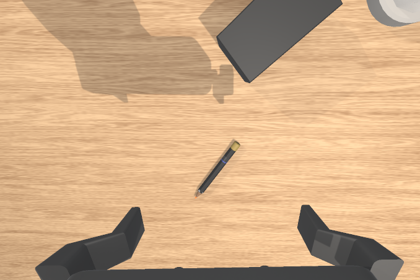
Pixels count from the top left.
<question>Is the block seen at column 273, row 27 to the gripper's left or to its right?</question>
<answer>right</answer>
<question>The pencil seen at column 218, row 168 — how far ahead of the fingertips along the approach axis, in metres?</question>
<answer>0.155 metres</answer>
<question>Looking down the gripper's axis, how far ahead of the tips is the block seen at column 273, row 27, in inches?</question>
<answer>4.0 inches</answer>
